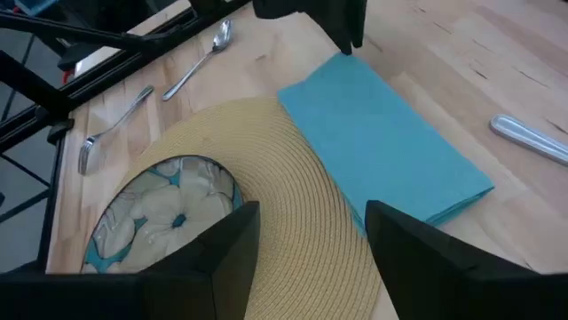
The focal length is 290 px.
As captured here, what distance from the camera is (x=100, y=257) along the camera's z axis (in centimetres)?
34.0

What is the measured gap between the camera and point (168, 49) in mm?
572

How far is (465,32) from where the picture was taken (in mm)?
348

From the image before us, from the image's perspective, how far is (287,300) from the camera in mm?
262

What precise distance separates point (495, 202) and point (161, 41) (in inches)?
23.27

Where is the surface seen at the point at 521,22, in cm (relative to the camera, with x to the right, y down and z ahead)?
(27.0, -15.9, 32.7)

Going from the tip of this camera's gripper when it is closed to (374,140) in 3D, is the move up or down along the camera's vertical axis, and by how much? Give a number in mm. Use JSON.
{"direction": "up", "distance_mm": 41}

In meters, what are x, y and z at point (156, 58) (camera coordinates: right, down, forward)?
(-0.258, -0.208, 0.576)

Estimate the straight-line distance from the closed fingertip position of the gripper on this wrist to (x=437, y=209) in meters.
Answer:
0.175

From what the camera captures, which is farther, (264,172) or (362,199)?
(264,172)

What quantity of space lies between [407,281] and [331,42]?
403 mm

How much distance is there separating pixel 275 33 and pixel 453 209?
0.383 metres

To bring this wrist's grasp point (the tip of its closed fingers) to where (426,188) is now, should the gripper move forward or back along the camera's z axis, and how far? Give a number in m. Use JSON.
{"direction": "forward", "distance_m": 0.142}

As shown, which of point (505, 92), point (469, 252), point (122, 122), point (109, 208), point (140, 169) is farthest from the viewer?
point (122, 122)

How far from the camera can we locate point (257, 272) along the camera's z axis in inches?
11.23

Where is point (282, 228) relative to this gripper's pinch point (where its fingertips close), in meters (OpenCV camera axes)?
(-0.013, 0.050, 0.190)

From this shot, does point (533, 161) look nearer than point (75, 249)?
Yes

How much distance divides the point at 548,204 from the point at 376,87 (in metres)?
0.189

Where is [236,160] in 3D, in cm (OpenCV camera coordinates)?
(-6.1, -0.2, 36.6)

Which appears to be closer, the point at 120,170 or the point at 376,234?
the point at 376,234

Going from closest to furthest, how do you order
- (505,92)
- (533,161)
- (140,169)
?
(533,161) < (505,92) < (140,169)

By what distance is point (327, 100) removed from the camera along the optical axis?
34.5 centimetres

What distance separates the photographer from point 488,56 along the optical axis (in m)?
0.320

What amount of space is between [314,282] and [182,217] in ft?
0.567

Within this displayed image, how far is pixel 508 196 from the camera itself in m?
0.244

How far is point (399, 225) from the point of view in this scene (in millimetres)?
82

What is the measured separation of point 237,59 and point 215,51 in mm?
59
